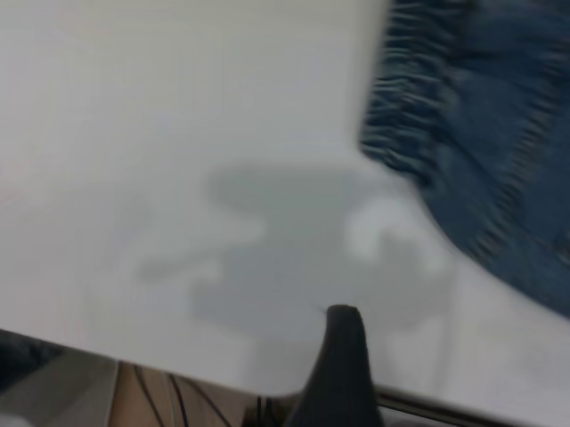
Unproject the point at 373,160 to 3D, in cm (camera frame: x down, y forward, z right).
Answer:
(-3.6, 33.0, 5.0)

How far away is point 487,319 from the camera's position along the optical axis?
1.072 feet

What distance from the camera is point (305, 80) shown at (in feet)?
1.094

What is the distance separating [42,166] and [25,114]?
33 millimetres

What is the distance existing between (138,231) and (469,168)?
0.637 feet

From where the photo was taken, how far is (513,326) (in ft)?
1.073

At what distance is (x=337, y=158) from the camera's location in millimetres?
331

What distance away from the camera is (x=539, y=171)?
0.310 metres

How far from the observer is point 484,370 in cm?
32.4

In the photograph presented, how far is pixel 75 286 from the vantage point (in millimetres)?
316

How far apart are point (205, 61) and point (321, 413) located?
0.927ft

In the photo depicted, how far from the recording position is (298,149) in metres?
0.330

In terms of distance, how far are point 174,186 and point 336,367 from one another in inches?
9.60

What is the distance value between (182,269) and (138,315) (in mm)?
36

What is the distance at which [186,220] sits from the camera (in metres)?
0.323

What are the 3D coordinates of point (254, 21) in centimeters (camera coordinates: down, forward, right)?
(-12.1, 33.4, -2.2)

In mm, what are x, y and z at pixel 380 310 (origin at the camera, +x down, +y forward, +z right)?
(54, 324, 53)

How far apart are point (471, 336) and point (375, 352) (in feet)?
0.190
